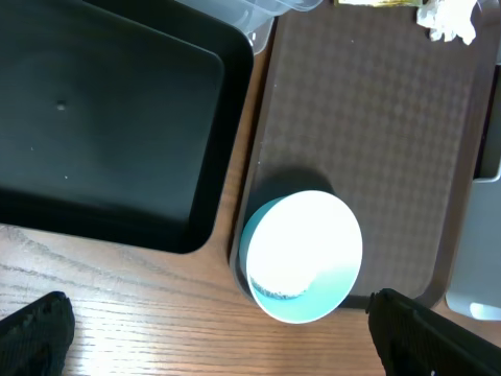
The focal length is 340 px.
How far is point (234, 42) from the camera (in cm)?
27.9
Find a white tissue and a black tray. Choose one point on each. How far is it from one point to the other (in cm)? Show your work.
White tissue: at (444, 15), depth ≈ 35.6 cm
Black tray: at (64, 100), depth ≈ 26.5 cm
Difference across the image ≈ 37.9 cm
Depth difference = 35.6 − 26.5 = 9.1 cm
Total distance = √(difference across the image² + depth difference²) = √(37.9² + 9.1²) = 39.0 cm
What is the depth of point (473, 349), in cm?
6.0
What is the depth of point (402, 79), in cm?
37.9
